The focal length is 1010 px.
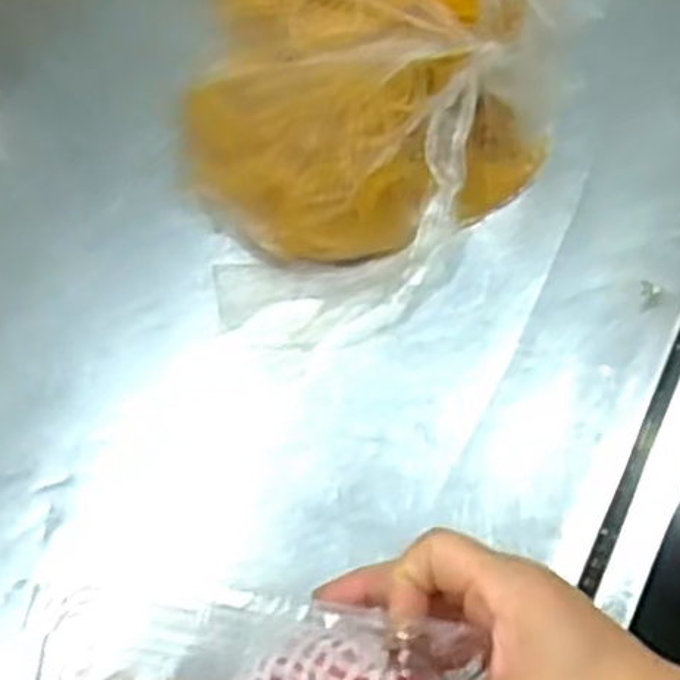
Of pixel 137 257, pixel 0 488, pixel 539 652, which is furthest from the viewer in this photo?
pixel 137 257

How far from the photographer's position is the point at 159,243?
0.57 m

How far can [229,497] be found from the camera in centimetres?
51.2

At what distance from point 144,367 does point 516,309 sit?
0.666 ft

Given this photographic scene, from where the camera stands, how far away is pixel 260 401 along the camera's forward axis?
527mm

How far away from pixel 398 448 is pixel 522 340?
0.304 feet

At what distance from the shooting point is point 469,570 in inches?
13.95

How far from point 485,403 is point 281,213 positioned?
0.476ft

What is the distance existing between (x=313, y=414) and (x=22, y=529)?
0.16 metres

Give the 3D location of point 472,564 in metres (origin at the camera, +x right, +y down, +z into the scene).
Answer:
(0.047, 0.080, 0.354)

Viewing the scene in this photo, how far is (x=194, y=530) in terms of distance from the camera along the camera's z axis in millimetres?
503

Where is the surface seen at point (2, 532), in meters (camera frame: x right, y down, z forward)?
(-0.172, 0.098, 0.503)

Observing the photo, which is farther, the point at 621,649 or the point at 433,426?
the point at 433,426

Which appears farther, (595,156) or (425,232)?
(595,156)

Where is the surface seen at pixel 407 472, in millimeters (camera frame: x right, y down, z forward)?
(35, 68, 517)

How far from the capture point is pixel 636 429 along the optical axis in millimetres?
517

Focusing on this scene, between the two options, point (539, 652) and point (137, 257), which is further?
point (137, 257)

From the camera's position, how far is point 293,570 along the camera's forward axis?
1.635ft

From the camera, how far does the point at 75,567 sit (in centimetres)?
49.5

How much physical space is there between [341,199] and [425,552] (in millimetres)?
219

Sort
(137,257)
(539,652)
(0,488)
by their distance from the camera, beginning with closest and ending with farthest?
1. (539,652)
2. (0,488)
3. (137,257)

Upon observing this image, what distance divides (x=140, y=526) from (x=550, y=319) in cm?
24.4

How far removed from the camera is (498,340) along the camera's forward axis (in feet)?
1.80
